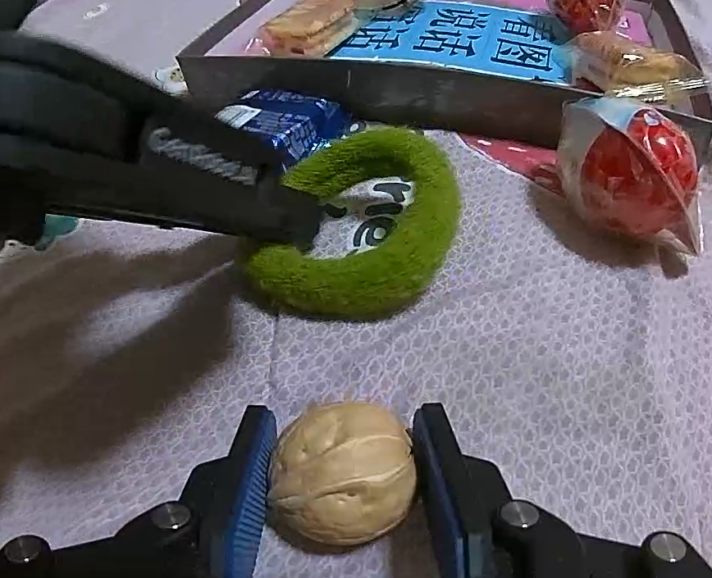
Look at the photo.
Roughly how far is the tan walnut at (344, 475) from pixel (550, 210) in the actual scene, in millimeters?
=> 142 mm
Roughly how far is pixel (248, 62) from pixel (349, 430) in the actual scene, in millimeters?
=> 224 mm
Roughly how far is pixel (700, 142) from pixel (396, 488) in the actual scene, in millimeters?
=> 211 mm
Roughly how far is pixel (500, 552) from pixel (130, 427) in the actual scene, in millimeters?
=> 117 mm
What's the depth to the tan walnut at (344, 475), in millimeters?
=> 96 mm
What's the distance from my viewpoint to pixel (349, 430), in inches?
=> 4.0 in
